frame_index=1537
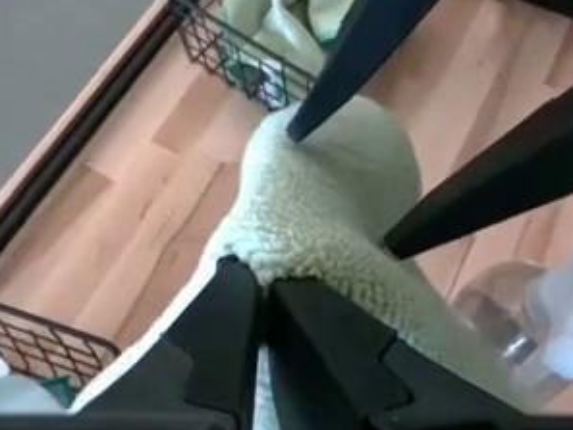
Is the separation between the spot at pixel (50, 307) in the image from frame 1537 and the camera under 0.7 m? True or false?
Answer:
True
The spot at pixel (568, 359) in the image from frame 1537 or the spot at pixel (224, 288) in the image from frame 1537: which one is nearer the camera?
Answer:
The spot at pixel (224, 288) in the image from frame 1537
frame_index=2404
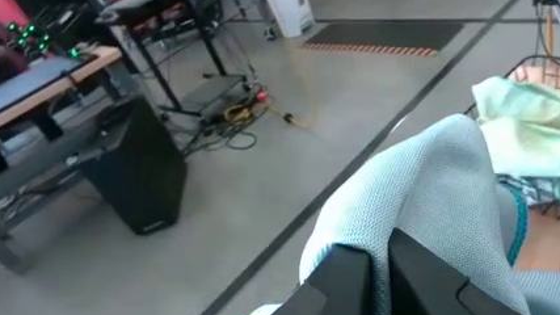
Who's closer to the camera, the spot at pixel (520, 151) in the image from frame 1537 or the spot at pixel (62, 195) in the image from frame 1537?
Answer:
The spot at pixel (520, 151) in the image from frame 1537
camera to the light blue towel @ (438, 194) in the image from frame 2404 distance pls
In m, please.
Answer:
0.112 m
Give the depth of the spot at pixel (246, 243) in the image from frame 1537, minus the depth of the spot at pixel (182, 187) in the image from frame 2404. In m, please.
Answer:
-2.665 m
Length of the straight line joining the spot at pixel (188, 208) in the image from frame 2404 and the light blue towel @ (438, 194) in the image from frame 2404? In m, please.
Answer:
2.569 m
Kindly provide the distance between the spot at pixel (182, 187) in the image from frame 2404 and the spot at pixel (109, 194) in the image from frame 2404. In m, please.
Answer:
0.510 m
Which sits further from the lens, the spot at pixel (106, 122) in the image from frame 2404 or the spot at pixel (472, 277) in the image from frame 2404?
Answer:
The spot at pixel (106, 122) in the image from frame 2404
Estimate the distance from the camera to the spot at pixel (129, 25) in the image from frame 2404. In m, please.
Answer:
3.077 m
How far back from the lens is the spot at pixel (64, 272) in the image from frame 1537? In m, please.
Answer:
0.541 m
